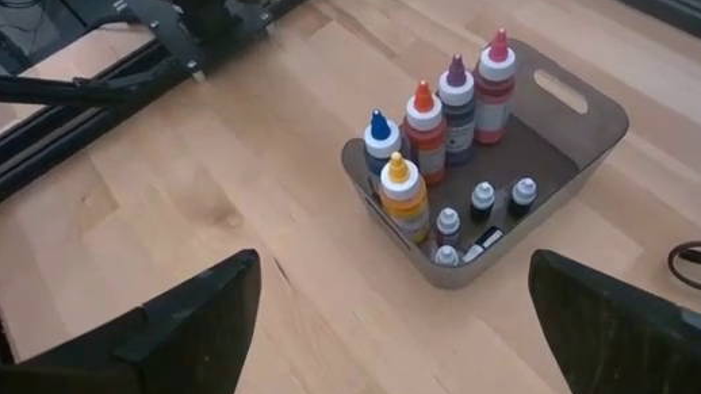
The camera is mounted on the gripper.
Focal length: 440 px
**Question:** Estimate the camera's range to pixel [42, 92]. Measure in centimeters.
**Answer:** 45.9 centimeters from the camera.

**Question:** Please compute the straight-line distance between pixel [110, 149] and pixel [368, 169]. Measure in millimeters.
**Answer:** About 343 millimeters apart.

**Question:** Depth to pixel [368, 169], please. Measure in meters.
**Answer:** 0.364 meters.

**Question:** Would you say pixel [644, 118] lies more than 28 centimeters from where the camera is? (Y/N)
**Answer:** Y

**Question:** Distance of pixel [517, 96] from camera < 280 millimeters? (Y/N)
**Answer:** N

